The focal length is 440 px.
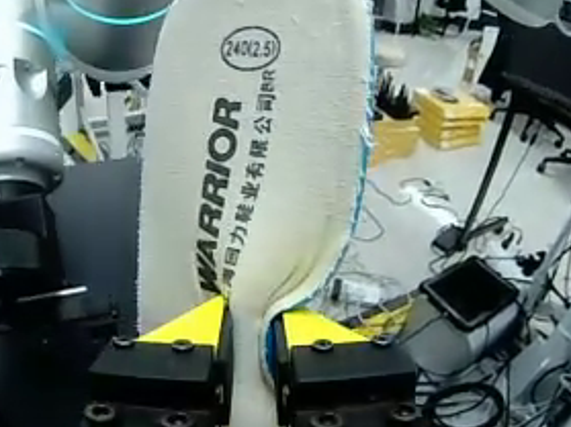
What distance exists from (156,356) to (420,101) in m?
2.811

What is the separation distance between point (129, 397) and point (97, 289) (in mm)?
406

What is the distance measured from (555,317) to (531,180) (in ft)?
5.410

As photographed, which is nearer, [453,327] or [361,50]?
[361,50]

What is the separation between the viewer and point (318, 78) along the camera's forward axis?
90 mm

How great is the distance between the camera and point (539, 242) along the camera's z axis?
1.881 m

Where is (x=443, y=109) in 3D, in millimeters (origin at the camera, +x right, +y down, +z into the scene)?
(991, -621, 2519)

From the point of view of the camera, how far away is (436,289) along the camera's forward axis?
1.085 m

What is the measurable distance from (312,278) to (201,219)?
30 mm

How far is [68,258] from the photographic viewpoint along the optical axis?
46.5cm

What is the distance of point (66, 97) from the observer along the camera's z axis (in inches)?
53.05

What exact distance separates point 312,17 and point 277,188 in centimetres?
3.9

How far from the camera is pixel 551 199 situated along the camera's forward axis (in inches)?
87.44

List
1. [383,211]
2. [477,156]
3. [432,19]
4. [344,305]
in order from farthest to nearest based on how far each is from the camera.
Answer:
[432,19]
[477,156]
[383,211]
[344,305]

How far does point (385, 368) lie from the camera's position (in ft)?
0.258

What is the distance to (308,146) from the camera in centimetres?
9.3

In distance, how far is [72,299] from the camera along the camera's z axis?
25.8cm

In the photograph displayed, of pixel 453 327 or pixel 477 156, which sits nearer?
pixel 453 327

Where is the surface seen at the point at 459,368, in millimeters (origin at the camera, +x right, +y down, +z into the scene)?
(462, 428, 1042)

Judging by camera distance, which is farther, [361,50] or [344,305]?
[344,305]

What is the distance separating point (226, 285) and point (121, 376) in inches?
1.54

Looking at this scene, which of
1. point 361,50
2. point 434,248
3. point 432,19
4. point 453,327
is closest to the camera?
point 361,50

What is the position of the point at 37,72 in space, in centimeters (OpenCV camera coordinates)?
(-18.7, -10.2, 27.6)
